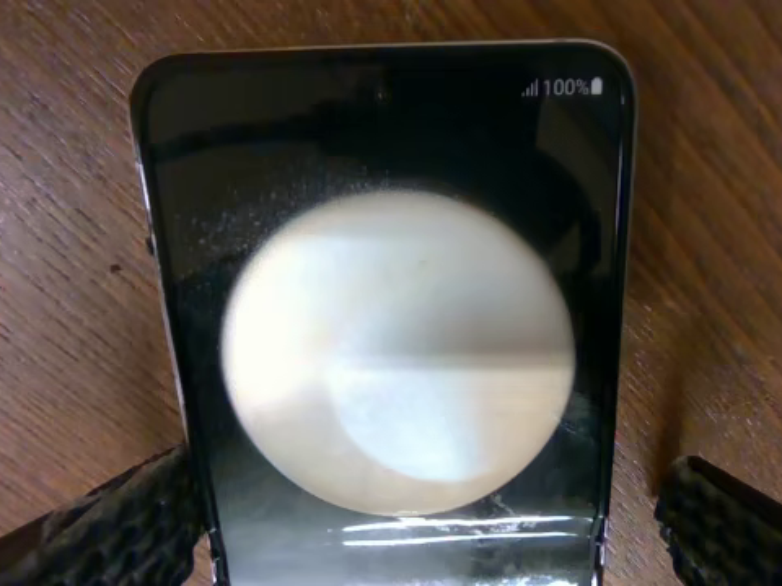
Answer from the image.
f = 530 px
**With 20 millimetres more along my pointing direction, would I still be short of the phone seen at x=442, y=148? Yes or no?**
no

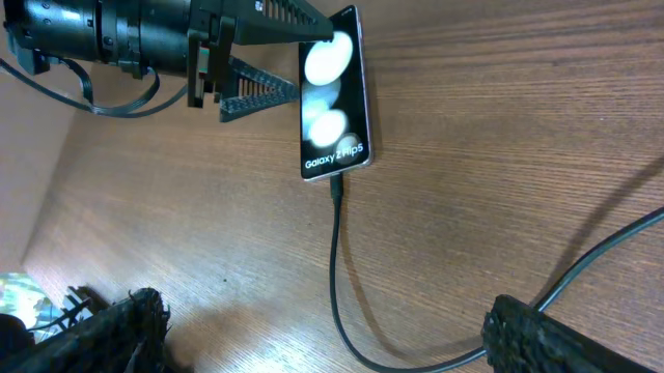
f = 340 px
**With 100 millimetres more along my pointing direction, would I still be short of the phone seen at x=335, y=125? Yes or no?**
yes

